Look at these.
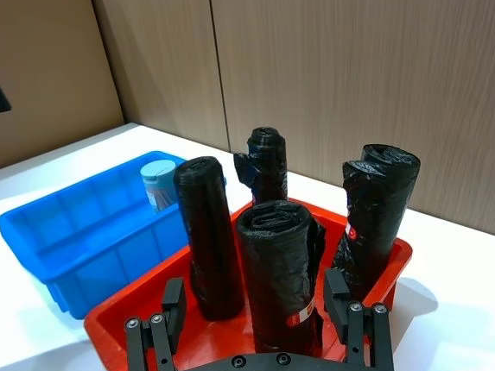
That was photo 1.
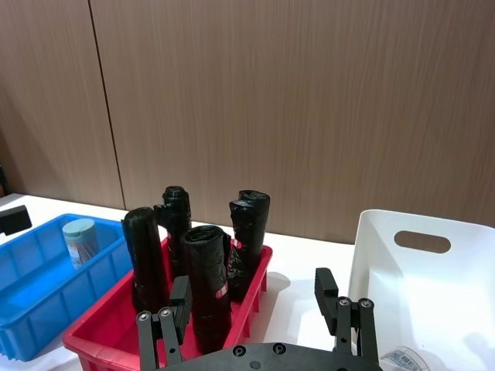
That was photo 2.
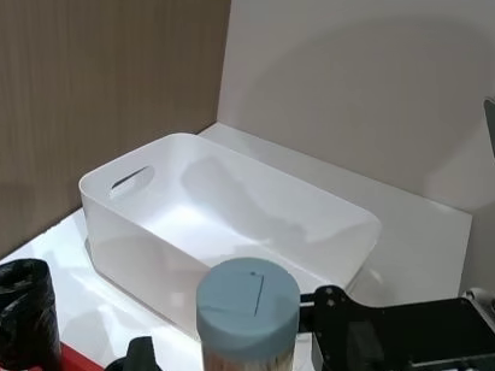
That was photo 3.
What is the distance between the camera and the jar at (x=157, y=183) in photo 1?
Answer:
453 millimetres, roughly.
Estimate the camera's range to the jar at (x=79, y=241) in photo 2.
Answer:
Close to 495 millimetres.
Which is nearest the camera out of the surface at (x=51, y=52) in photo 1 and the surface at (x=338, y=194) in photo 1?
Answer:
I'd say the surface at (x=338, y=194) in photo 1.
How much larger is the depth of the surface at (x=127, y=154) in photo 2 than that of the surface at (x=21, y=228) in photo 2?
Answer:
My estimate is 461 millimetres.
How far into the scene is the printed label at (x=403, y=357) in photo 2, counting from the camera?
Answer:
I'd estimate 356 millimetres.
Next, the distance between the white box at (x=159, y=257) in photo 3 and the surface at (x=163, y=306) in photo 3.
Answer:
Roughly 69 millimetres in a straight line.
